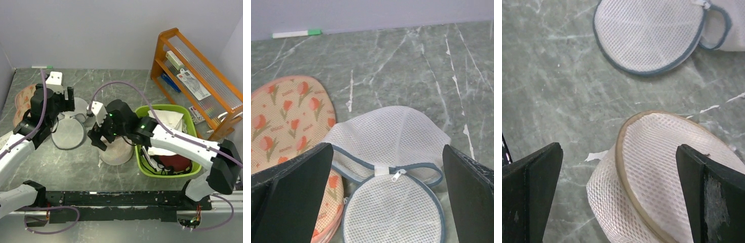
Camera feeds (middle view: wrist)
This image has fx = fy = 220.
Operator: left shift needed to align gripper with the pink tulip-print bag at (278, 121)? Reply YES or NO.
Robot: YES.
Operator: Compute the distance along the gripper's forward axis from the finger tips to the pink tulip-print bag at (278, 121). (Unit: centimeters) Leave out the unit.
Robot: 18.2
